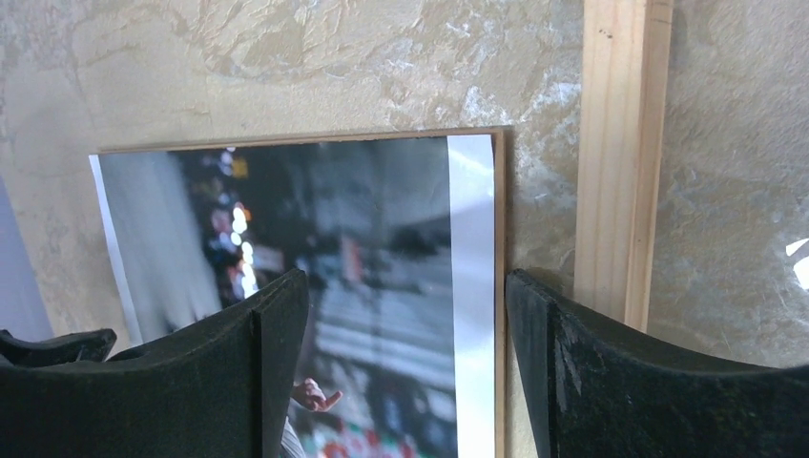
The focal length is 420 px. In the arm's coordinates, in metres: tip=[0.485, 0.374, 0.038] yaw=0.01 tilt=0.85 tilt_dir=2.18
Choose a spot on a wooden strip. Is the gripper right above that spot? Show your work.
Wooden strip: pixel (628, 24)
Spot straight below the gripper: (432, 265)
Offset right in the picture ≈ 0.065 m
Offset up in the picture ≈ 0.076 m
Picture right, in the arm's axes = (cos(yaw), sin(yaw)) = (cos(0.01), sin(0.01)) = (1.000, 0.010)
Picture up, in the arm's axes = (-sin(yaw), cos(yaw)) = (-0.010, 1.000)
Move = offset right × picture right + offset up × picture up = 0.065 × (1.000, 0.010) + 0.076 × (-0.010, 1.000) = (0.064, 0.077) m
Target = tip + move = (0.485, 0.374) + (0.064, 0.077) = (0.549, 0.451) m
Length of the move = √(0.064² + 0.077²) = 0.100 m
Lined up (within 0.02 m)? 0.100 ≥ 0.02, so no
